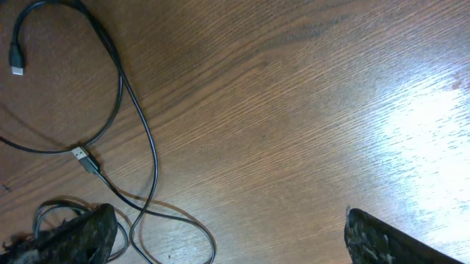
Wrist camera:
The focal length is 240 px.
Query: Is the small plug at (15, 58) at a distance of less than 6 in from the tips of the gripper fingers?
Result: No
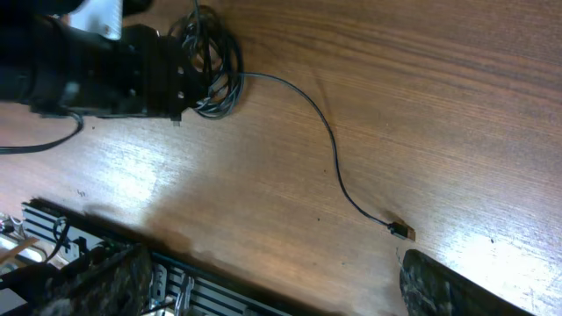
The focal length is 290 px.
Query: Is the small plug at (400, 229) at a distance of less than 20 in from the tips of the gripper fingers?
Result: Yes
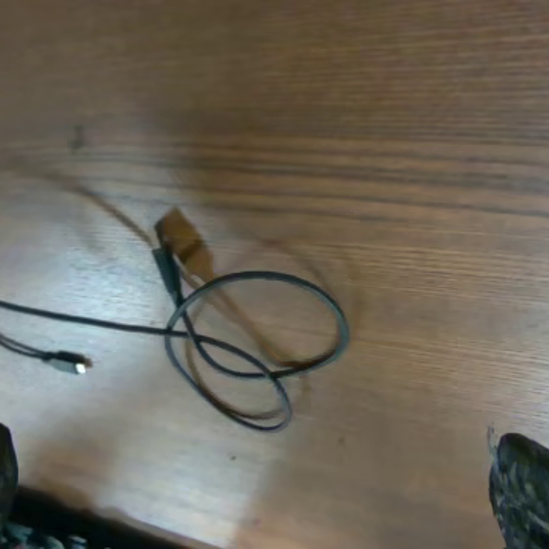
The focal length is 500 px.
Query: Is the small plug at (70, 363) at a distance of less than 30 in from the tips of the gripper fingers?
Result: Yes
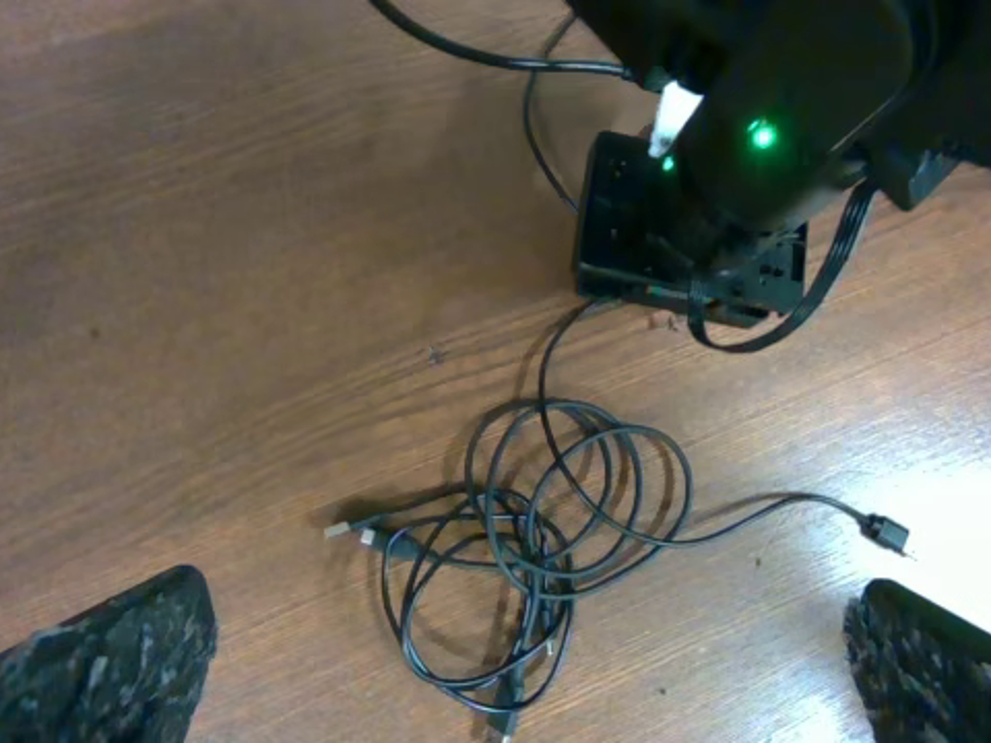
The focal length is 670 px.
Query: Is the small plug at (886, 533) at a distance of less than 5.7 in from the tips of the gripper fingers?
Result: No
